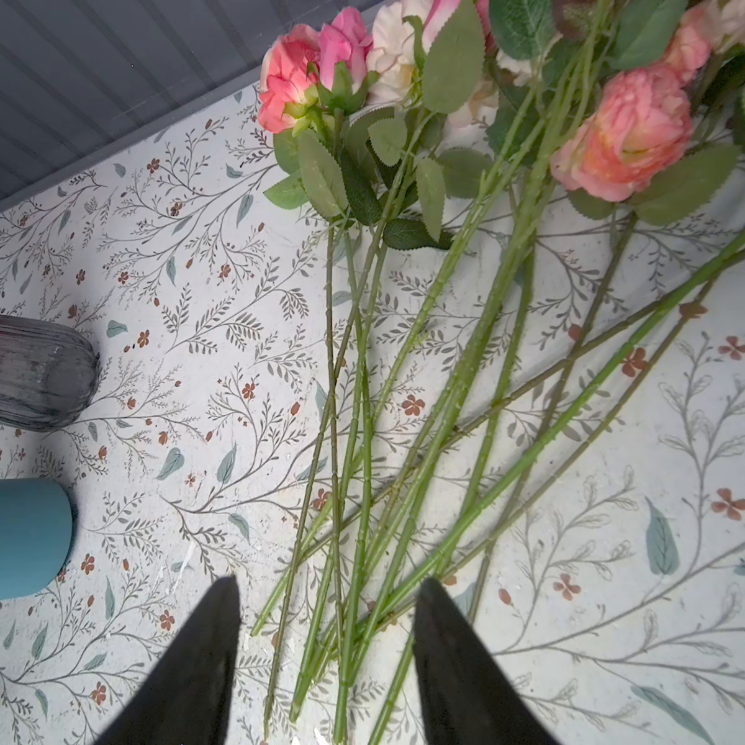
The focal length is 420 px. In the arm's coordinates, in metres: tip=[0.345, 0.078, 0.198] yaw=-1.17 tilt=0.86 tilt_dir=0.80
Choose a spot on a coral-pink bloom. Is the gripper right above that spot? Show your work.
Coral-pink bloom: at (346, 42)
Spot straight below the gripper: (455, 546)
Gap right in the picture ≈ -0.046 m
Gap up in the picture ≈ 0.338 m
Picture right, in the arm's axes = (cos(yaw), sin(yaw)) = (cos(-1.17), sin(-1.17)) = (0.390, -0.921)
Picture up, in the arm's axes = (-sin(yaw), cos(yaw)) = (0.921, 0.390)
Move = gap right × picture right + gap up × picture up = -0.046 × (0.390, -0.921) + 0.338 × (0.921, 0.390) = (0.293, 0.174) m
Goal = tip + move = (0.345, 0.078) + (0.293, 0.174) = (0.638, 0.252) m
Distance to move = √(0.293² + 0.174²) = 0.341 m
Lined up (within 0.02 m)? 0.341 ≥ 0.02, so no
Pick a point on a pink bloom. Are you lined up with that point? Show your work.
Pink bloom: at (631, 138)
Spot straight below the gripper: (455, 546)
Gap right in the picture ≈ 0.113 m
Gap up in the picture ≈ 0.194 m
Picture right, in the arm's axes = (cos(yaw), sin(yaw)) = (cos(-1.17), sin(-1.17)) = (0.390, -0.921)
Picture up, in the arm's axes = (-sin(yaw), cos(yaw)) = (0.921, 0.390)
Move = gap right × picture right + gap up × picture up = 0.113 × (0.390, -0.921) + 0.194 × (0.921, 0.390) = (0.223, -0.028) m
Goal = tip + move = (0.345, 0.078) + (0.223, -0.028) = (0.568, 0.050) m
Distance to move = √(0.223² + (-0.028)²) = 0.225 m
Lined up (within 0.02 m)? 0.225 ≥ 0.02, so no
